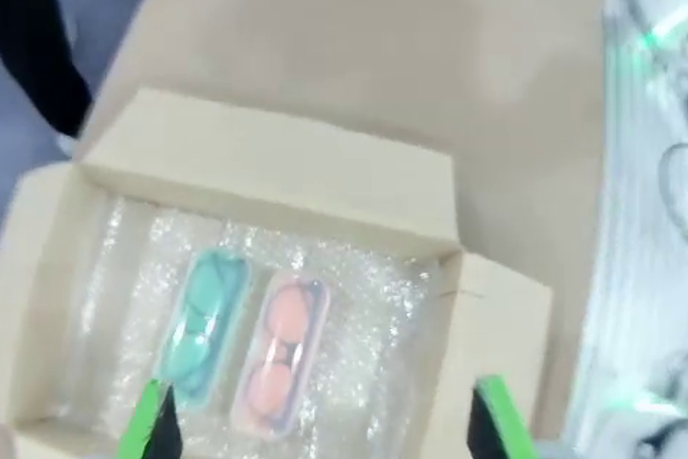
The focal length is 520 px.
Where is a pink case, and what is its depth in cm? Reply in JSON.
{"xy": [294, 308], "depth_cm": 51.7}
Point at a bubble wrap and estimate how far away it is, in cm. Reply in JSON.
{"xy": [342, 445], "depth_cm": 48.3}
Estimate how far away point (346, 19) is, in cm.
58.7
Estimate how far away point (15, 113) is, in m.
1.493
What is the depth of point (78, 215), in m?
0.471
